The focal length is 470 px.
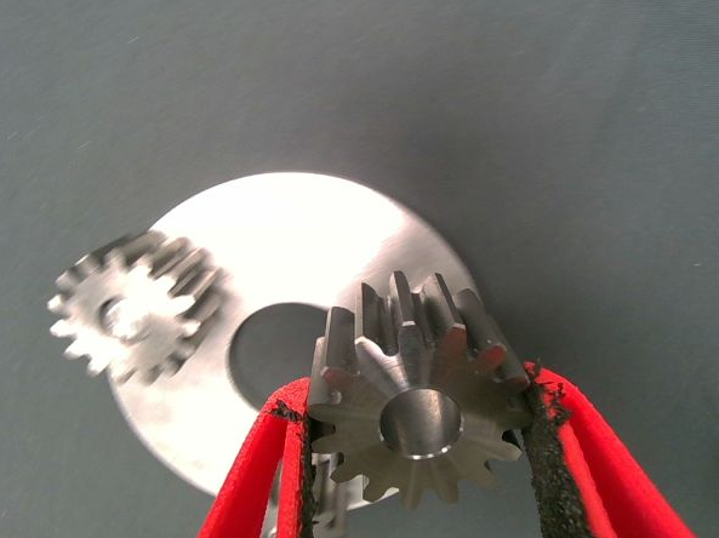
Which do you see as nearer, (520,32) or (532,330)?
(520,32)

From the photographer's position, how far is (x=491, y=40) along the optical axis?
0.14 meters

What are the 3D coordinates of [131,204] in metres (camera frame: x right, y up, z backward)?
(-0.076, 0.022, -0.157)

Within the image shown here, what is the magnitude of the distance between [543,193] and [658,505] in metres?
0.11

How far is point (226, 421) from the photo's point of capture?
0.18 m

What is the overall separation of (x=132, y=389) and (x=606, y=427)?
15.9cm

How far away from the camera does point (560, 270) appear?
163 millimetres

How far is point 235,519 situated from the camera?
67 millimetres

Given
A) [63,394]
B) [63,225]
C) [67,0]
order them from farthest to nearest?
[63,394], [63,225], [67,0]

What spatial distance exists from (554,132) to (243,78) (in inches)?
3.98

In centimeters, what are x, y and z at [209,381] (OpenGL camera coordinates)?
(-5.4, -4.1, -17.1)

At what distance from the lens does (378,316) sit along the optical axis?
0.09 m

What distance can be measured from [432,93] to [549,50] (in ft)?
0.13

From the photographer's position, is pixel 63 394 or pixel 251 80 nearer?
pixel 251 80

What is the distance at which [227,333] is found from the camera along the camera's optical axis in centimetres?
16.4

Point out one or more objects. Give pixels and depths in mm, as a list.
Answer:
- small gear (421, 417): 89 mm

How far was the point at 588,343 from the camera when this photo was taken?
172mm

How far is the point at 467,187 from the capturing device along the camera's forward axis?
6.07 inches
